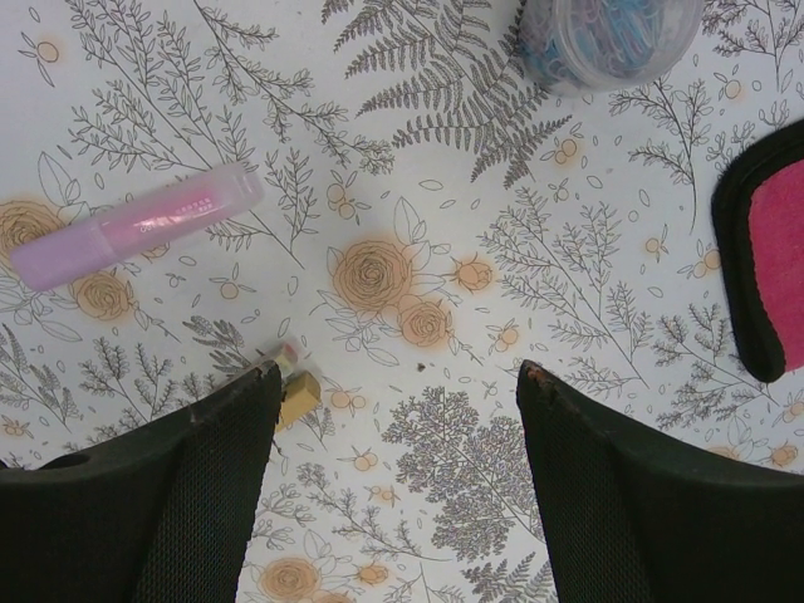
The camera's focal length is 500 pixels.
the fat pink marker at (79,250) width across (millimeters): 23
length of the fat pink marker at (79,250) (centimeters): 12.0
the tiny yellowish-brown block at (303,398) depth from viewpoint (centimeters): 26.6
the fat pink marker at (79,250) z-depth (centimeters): 23.1
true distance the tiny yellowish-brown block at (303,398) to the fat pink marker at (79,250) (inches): 5.1
